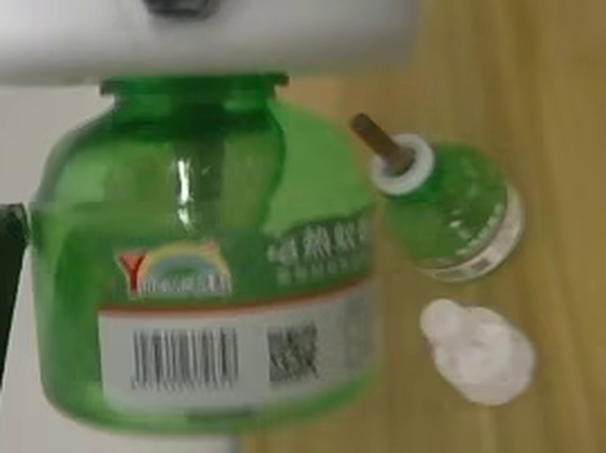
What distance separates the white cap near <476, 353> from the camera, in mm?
The white cap near <476, 353> lies at roughly 282 millimeters from the camera.

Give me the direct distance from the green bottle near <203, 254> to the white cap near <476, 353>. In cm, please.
distance from the green bottle near <203, 254> to the white cap near <476, 353> is roughly 20.8 centimeters

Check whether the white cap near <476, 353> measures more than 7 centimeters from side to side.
No

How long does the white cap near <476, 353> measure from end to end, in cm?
Taking its longest dimension, the white cap near <476, 353> measures about 4.0 centimeters.

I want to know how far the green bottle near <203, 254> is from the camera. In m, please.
The green bottle near <203, 254> is at a depth of 0.095 meters.

